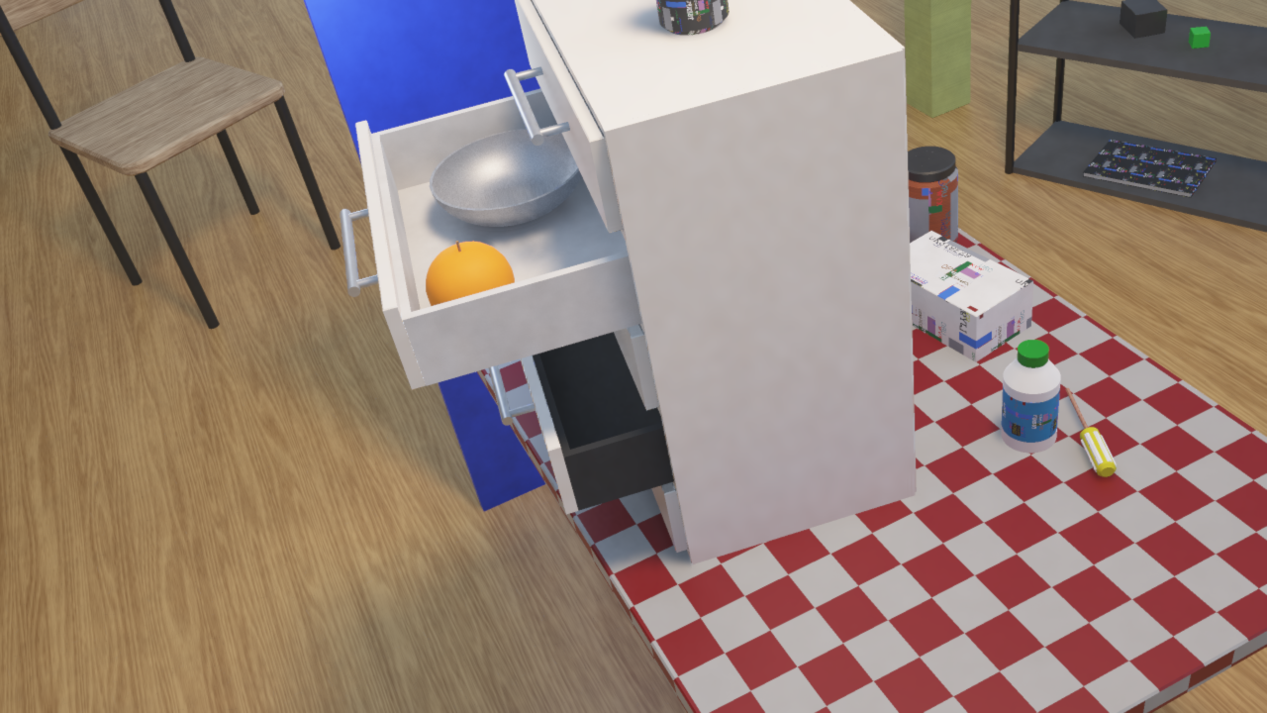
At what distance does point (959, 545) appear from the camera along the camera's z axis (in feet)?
3.799

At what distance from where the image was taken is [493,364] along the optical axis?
101.1 cm

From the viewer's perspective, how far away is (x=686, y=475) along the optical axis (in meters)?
1.122

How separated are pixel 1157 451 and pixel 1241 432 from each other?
8.9cm

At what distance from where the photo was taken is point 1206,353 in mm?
2230

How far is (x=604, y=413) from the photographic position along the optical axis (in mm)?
1234

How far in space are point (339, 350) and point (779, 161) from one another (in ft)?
6.371

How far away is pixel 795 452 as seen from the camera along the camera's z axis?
114.0 centimetres

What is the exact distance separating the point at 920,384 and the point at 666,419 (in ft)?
1.327

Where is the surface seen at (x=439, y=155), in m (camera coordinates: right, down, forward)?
(-0.208, -0.215, 1.270)

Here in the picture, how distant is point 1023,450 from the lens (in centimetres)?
123.8

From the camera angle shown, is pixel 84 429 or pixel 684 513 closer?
pixel 684 513

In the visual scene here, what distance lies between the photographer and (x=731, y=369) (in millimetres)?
1061

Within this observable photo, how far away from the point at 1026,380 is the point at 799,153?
0.402 meters

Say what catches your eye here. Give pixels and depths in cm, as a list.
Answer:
- jar (932, 192): 147.6 cm
- box (966, 297): 135.0 cm

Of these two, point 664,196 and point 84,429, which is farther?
point 84,429

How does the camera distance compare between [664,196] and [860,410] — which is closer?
[664,196]

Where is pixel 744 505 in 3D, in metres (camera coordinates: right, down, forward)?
(0.110, 0.147, 1.165)
